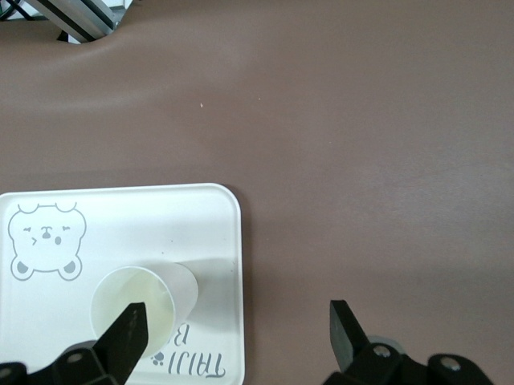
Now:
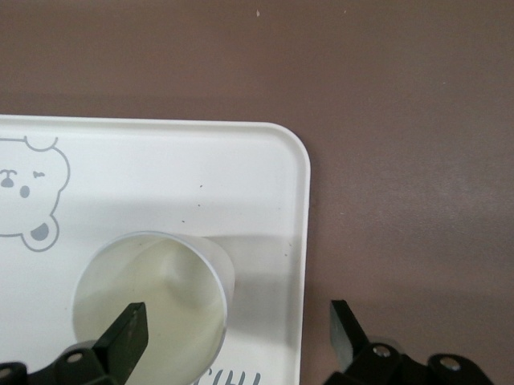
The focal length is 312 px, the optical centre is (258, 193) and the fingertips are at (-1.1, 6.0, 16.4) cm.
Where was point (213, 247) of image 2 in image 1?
[182, 269]
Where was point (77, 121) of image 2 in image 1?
[88, 191]
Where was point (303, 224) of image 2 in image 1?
[239, 249]
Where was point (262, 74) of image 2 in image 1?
[207, 148]
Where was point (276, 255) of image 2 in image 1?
[226, 271]
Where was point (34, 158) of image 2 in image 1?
[62, 217]
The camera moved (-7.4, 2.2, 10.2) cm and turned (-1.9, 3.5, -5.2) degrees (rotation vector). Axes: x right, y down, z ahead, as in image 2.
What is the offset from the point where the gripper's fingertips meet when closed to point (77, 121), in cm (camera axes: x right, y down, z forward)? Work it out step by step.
In image 1: (88, 191)
Lens distortion: small
Without the rotation = (88, 191) rotated by (1.9, -3.5, 5.2) degrees = (64, 164)
Parallax in y = 164 − 121 = 43 px
Pixels from centre = 164 − 193 = -29 px
Depth = (focal length × move down − pixels from centre × move ahead) / parallax = (312 × 2.2 − (-29) × 10.2) / 43 = (686.4 − (-295.8)) / 43 = 982.2 / 43 = 22.8 cm
Right of the camera ≈ -13.4 cm
Down from the camera ≈ -5.4 cm
From the fingertips = (right, down, depth) − fingertips = (-13.4, -5.4, 22.8) − (-1.1, 6.0, 16.4) = (-12.3, -11.4, 6.4) cm
Between the fingers? no
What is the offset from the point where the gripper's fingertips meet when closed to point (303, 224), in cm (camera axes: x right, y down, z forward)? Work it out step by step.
In image 1: (239, 249)
Lens distortion: small
Without the rotation = (239, 249) rotated by (1.9, -3.5, 5.2) degrees = (215, 236)
Parallax in x = 215 − 303 = -88 px
Pixels from centre = 215 − 258 = -43 px
Depth = (focal length × move right − pixels from centre × move ahead) / parallax = (312 × (-7.4) − (-43) × 10.2) / (-88) = (-2308.8 − (-438.6)) / (-88) = -1870.2 / (-88) = 21.3 cm
Right of the camera = (x − centre x) × depth / focal length = (303 − 258) × 21.3 / 312 = 3.1 cm
Down from the camera = (y − centre y) × depth / focal length = (224 − 193) × 21.3 / 312 = 2.1 cm
From the fingertips = (right, down, depth) − fingertips = (3.1, 2.1, 21.3) − (-1.1, 6.0, 16.4) = (4.2, -3.9, 4.9) cm
Between the fingers? no
